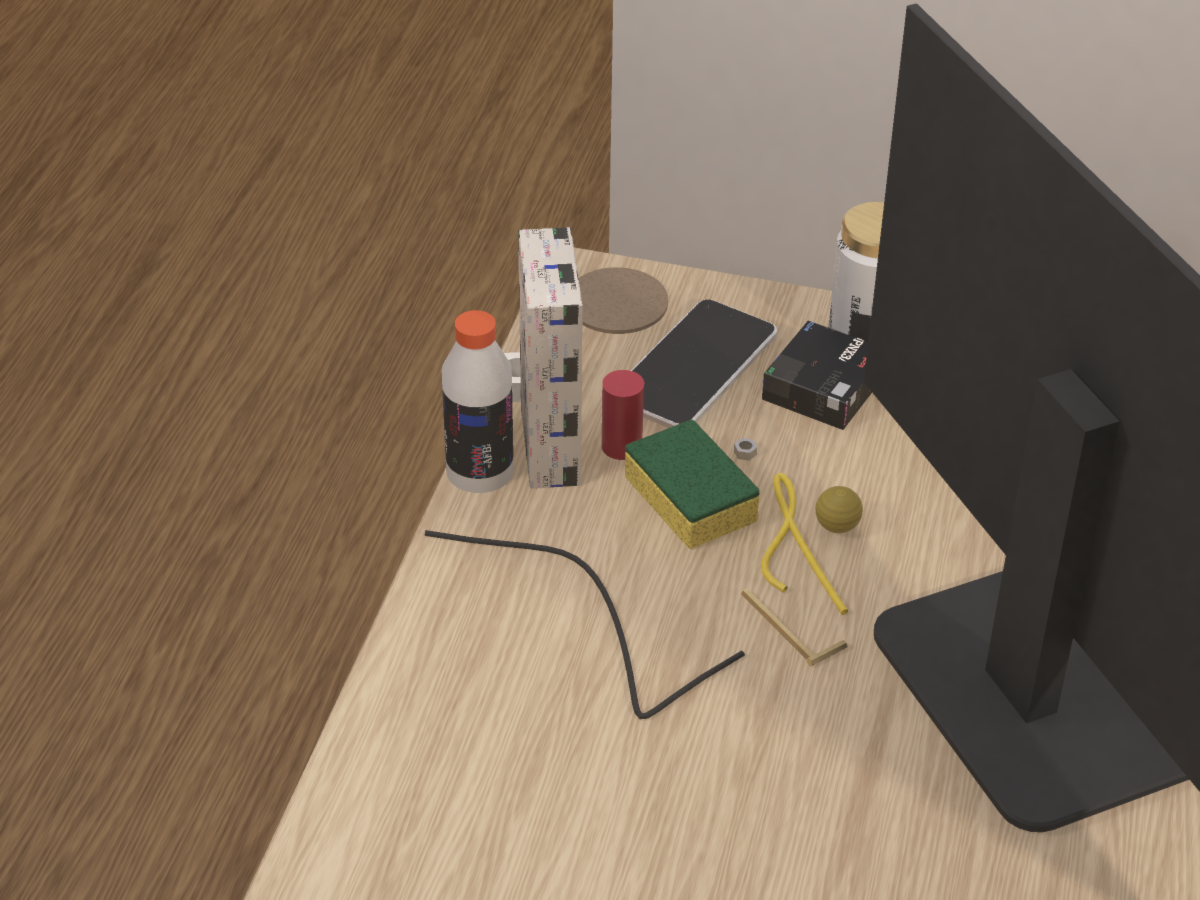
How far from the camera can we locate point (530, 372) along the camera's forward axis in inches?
67.20

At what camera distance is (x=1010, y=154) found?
1.464 metres

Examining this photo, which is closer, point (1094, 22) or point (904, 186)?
point (904, 186)

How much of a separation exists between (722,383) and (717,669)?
312 mm

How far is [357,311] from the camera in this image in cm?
341.7

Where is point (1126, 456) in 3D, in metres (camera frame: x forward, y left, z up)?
(1.432, -0.328, -0.004)

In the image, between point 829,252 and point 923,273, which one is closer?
point 923,273

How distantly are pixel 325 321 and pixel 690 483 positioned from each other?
1.736 metres

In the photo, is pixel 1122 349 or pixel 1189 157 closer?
pixel 1122 349

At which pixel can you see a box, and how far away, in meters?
[819,375], 1.846 meters

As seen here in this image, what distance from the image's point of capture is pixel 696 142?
2222mm

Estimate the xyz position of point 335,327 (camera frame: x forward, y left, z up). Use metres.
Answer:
(3.388, 0.389, 0.180)

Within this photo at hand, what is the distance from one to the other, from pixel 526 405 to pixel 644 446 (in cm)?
9.6

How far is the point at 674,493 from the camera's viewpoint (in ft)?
5.688

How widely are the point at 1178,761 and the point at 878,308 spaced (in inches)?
16.25

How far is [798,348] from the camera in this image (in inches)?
73.68

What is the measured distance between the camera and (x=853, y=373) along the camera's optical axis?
1849 mm

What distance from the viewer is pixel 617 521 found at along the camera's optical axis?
1.760m

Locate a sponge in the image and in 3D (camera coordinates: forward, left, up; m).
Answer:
(691, 483), at (1.742, -0.069, -0.025)
